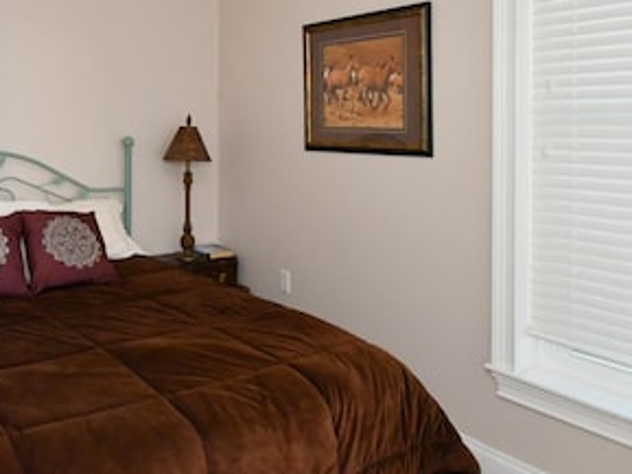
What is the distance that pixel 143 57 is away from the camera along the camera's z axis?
3686 mm

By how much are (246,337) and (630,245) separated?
4.37 feet

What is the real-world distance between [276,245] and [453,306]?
3.92 feet

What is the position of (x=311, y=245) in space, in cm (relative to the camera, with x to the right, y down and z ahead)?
(-4, 4, 348)

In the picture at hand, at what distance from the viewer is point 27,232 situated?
108 inches

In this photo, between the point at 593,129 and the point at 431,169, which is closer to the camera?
the point at 593,129

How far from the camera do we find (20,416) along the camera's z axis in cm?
155

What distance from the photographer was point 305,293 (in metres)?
3.56

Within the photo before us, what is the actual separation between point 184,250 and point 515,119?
2080 millimetres

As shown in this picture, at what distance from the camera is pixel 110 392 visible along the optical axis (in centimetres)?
171

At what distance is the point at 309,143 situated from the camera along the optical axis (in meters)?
3.43

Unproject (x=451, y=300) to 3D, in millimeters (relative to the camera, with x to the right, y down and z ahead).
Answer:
(546, 250, 2853)

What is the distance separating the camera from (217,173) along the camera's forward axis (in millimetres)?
4114

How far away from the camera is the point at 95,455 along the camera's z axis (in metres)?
1.47

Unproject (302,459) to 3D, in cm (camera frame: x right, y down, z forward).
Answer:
(-5, 58, 180)

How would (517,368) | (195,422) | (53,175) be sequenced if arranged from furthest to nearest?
(53,175) > (517,368) > (195,422)

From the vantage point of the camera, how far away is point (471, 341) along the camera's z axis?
2815 millimetres

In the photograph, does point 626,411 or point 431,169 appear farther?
point 431,169

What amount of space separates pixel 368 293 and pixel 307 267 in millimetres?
452

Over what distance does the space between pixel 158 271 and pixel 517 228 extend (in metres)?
1.58

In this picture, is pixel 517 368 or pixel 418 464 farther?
pixel 517 368

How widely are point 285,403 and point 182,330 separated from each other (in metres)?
0.56

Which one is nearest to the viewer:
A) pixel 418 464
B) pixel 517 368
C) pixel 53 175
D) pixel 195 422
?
pixel 195 422
